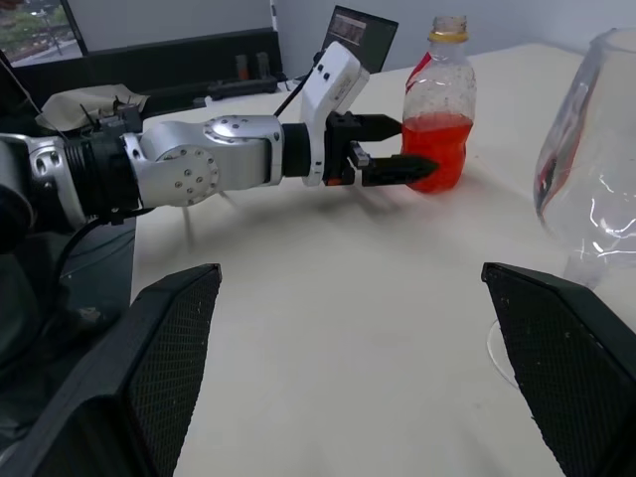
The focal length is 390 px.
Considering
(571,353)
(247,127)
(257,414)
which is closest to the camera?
(571,353)

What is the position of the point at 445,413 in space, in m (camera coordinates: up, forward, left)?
(-0.102, 0.226, -0.077)

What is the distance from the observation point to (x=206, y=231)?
15.19 inches

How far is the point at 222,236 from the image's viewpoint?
37.7 cm

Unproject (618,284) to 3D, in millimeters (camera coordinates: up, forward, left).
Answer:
(-34, 284, -223)

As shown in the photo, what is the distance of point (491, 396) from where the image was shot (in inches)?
9.11

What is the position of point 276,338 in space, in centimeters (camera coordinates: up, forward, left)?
(-7.1, 27.9, 2.6)

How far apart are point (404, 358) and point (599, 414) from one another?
202mm

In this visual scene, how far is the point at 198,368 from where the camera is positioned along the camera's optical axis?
0.085 metres

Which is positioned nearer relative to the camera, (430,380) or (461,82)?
(430,380)

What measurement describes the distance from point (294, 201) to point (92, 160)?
0.190 metres

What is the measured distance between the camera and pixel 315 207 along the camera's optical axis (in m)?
0.401

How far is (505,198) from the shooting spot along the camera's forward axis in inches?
15.24

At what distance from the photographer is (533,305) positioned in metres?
0.082

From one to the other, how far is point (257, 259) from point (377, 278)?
0.106 meters

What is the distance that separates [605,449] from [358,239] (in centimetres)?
29.7

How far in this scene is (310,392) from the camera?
9.60 inches

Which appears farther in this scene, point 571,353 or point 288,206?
point 288,206

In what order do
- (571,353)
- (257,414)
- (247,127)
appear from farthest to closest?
(247,127)
(257,414)
(571,353)

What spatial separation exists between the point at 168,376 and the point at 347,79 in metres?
0.287

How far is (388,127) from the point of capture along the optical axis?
0.372 metres

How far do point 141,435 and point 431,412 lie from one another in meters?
0.205

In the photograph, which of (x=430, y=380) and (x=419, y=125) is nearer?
(x=430, y=380)
